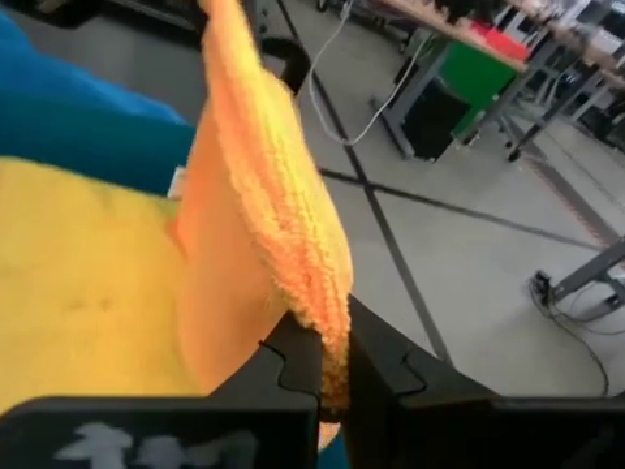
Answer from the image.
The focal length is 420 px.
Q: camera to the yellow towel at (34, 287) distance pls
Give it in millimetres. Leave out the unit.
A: 171
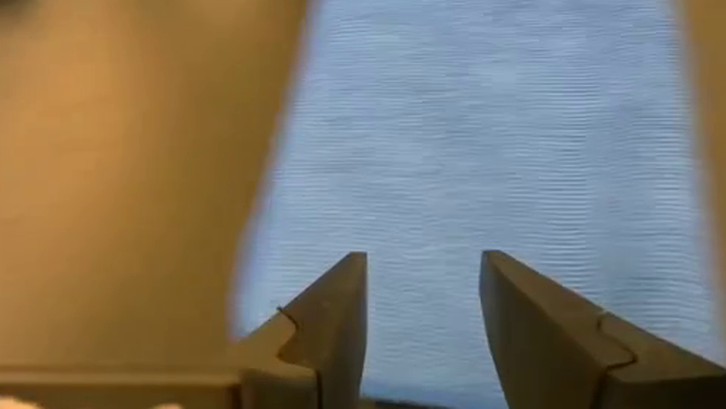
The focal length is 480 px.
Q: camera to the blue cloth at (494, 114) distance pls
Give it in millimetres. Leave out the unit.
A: 175
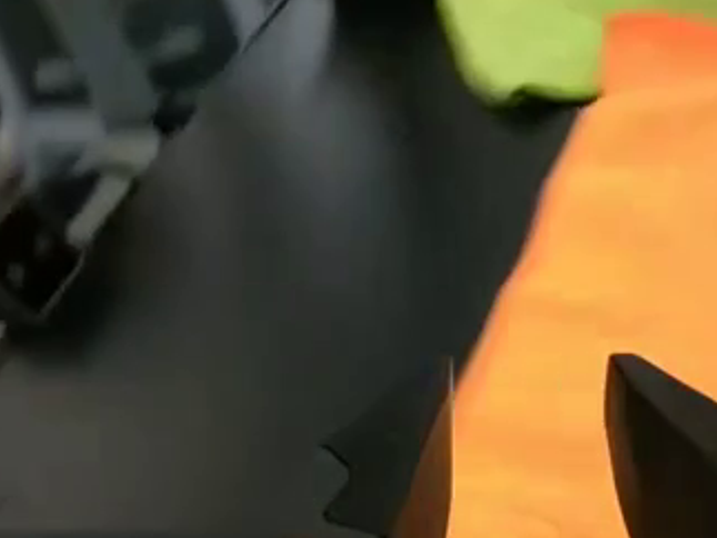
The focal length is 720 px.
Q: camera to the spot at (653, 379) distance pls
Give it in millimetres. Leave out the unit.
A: 91
